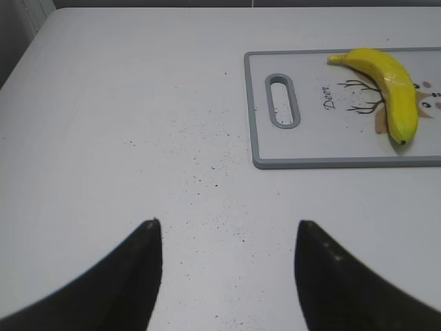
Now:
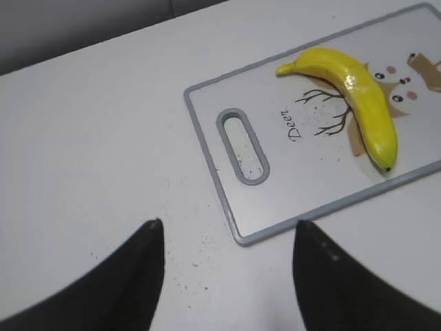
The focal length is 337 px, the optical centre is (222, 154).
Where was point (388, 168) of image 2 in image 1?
[403, 141]
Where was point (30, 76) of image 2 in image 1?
[125, 11]
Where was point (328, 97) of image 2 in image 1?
[366, 88]
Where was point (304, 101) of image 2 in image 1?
[345, 86]
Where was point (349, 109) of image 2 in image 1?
[382, 101]
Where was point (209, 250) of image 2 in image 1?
[228, 162]
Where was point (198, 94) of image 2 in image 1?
[257, 58]
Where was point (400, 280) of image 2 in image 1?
[389, 230]
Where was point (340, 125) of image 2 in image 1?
[371, 109]
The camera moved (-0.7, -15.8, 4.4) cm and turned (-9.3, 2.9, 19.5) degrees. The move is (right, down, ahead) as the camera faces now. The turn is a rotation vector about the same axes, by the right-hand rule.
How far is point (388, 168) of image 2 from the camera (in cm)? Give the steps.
In image 1: (403, 141)
Lens distortion: small
Corrected for the turn = (403, 141) rotated by (9.3, -2.9, -19.5) degrees = (364, 29)
Parallax in y = 29 - 168 = -139 px
Pixels from centre = 29 - 154 = -125 px
Depth = (focal length * move down - pixels from centre * move ahead) / parallax = (337 * (-15.8) - (-125) * 4.4) / (-139) = (-5324.6 - (-550)) / (-139) = -4774.6 / (-139) = 34.3 cm
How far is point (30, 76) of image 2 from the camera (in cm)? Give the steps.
In image 1: (125, 11)
Lens distortion: small
Corrected for the turn = (125, 11) rotated by (9.3, -2.9, -19.5) degrees = (41, -12)
Parallax in y = -12 - 76 = -88 px
Pixels from centre = -12 - 154 = -166 px
Depth = (focal length * move down - pixels from centre * move ahead) / parallax = (337 * (-15.8) - (-166) * 4.4) / (-88) = (-5324.6 - (-730.4)) / (-88) = -4594.2 / (-88) = 52.2 cm
